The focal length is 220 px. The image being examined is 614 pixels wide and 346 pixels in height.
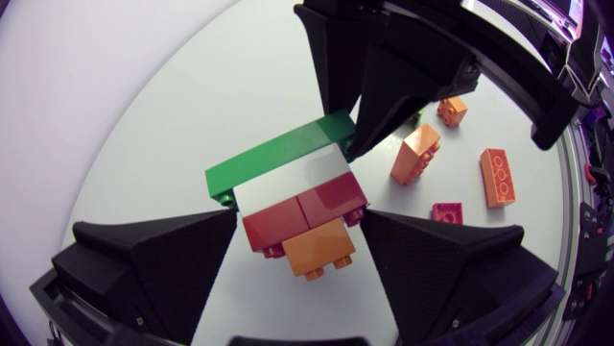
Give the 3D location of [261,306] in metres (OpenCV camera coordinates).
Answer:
(-0.034, 0.143, 0.172)

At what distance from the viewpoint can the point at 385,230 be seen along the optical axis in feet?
0.28

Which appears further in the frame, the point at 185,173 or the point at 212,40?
the point at 212,40

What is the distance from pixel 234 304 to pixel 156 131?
1.006 feet

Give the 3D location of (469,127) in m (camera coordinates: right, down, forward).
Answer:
(0.220, -0.037, 0.212)

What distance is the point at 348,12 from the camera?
0.274 feet

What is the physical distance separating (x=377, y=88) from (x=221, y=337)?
0.832ft

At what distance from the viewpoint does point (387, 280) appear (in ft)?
0.27

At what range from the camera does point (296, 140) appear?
124 millimetres

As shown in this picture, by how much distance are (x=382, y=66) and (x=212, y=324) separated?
0.851 ft

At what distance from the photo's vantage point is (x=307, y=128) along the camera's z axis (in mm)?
127

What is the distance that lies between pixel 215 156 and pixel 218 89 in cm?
13.2

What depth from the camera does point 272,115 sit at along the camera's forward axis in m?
0.28

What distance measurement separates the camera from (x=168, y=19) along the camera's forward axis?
16.73 inches

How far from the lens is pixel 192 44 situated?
0.47 meters

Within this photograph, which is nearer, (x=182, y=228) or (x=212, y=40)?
(x=182, y=228)

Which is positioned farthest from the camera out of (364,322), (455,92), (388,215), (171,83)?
(171,83)

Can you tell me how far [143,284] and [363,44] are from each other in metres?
0.14

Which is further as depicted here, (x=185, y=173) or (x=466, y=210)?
(x=185, y=173)

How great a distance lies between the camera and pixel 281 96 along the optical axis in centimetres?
29.4

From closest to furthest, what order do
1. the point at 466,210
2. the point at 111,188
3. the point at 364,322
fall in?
the point at 364,322 → the point at 466,210 → the point at 111,188

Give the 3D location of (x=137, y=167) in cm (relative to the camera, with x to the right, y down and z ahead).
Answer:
(-26.9, 1.9, 29.7)
